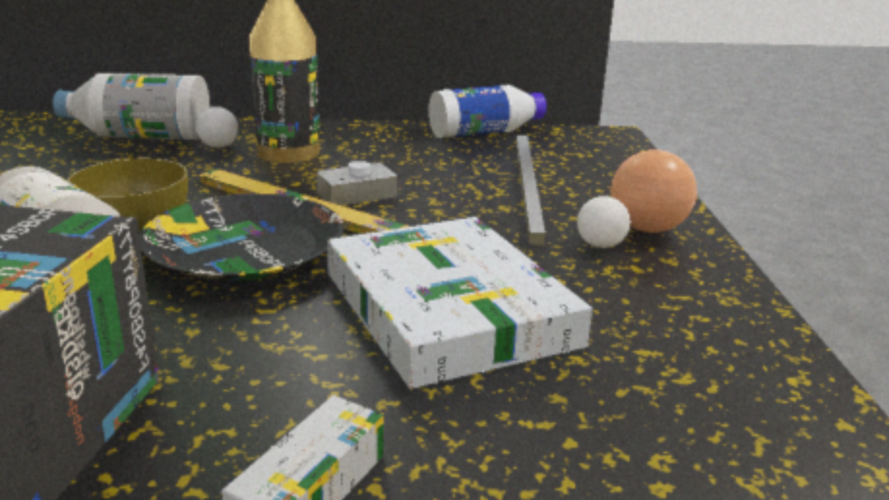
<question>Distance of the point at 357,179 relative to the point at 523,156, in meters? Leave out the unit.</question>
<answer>0.193</answer>
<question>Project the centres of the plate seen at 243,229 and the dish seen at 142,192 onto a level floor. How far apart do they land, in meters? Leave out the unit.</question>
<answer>0.124</answer>
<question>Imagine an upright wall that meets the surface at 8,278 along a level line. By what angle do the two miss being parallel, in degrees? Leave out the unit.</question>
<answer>90</answer>
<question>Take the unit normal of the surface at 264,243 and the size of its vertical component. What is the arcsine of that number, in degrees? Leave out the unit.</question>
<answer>90</answer>
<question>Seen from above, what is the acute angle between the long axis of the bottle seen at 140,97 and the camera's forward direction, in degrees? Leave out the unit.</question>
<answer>89</answer>
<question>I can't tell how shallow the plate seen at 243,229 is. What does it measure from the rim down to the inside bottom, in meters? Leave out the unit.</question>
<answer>0.014</answer>
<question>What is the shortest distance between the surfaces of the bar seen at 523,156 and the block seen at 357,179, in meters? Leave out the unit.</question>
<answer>0.115</answer>
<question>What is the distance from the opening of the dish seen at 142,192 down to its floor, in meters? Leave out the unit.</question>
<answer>0.030</answer>
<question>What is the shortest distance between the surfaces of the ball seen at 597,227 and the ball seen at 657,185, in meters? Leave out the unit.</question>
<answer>0.007</answer>
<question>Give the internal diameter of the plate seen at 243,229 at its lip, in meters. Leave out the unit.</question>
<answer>0.144</answer>
